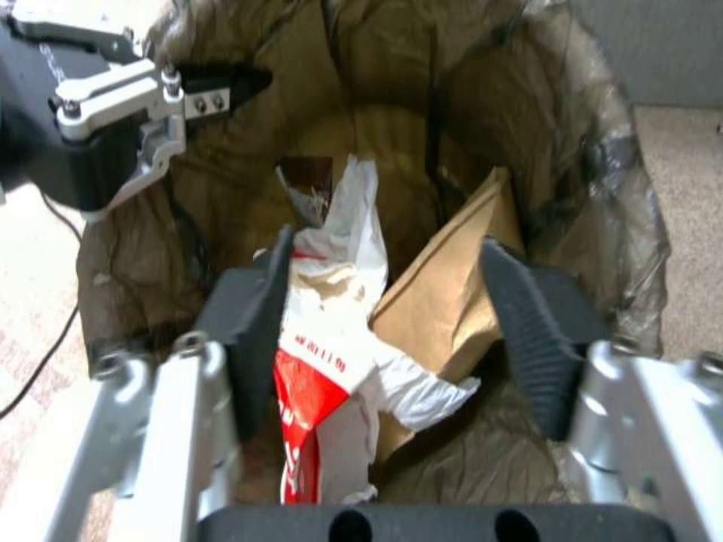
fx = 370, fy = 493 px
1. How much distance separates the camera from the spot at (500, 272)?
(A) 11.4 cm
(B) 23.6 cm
(A) 11.4 cm
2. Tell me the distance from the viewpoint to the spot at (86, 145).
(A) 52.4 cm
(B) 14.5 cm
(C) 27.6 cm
(B) 14.5 cm
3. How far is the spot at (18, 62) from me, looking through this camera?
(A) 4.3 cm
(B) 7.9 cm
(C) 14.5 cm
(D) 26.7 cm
(C) 14.5 cm
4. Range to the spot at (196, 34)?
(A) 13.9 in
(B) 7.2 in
(B) 7.2 in
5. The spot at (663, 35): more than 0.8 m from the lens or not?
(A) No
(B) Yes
(A) No
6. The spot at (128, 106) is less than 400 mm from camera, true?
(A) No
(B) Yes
(B) Yes
